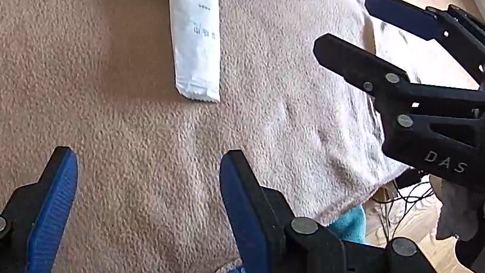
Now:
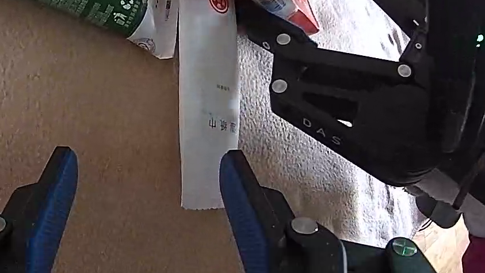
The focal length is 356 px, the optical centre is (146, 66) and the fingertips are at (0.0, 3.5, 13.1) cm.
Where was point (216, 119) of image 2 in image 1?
[199, 28]
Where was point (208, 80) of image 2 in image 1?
[192, 2]
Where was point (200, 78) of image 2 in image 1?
[186, 1]
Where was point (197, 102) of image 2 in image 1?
[184, 18]
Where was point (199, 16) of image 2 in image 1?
out of view
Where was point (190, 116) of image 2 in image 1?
[179, 24]
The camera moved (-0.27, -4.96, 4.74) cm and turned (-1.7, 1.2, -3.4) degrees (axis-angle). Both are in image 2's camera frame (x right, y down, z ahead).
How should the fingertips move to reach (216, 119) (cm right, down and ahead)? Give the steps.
In image 1: (199, 28)
Lens distortion: small
Corrected for the turn = (199, 28) rotated by (1.7, -1.2, 3.4) degrees = (194, 20)
Disparity in y = 20 - 119 = -99 px
Pixels from centre = 20 - 66 = -46 px
Depth = (focal length * move down - pixels from centre * move ahead) / disparity = (356 * (-4.96) - (-46) * 4.74) / (-99) = (-1765.76 - (-218.04)) / (-99) = -1547.72 / (-99) = 15.6 cm
Right of the camera = (x - centre x) * depth / focal length = (216 - 146) * 15.6 / 356 = 3.1 cm
Down from the camera = (y - centre y) * depth / focal length = (119 - 66) * 15.6 / 356 = 2.3 cm
From the fingertips = (right, down, depth) - fingertips = (3.1, 2.3, 15.6) - (0.0, 3.5, 13.1) = (3.1, -1.2, 2.5) cm
Between the fingers? no
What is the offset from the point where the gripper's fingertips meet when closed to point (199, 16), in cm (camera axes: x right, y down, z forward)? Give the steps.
In image 1: out of view, so can't triangulate
Estimated depth ~ 16.4 cm
Right of the camera = (x - centre x) * depth / focal length = (199 - 146) * 16.4 / 356 = 2.4 cm
Down from the camera = (y - centre y) * depth / focal length = (16 - 66) * 16.4 / 356 = -2.3 cm
From the fingertips = (right, down, depth) - fingertips = (2.4, -2.3, 16.4) - (0.0, 3.5, 13.1) = (2.4, -5.8, 3.3) cm
Between the fingers? no
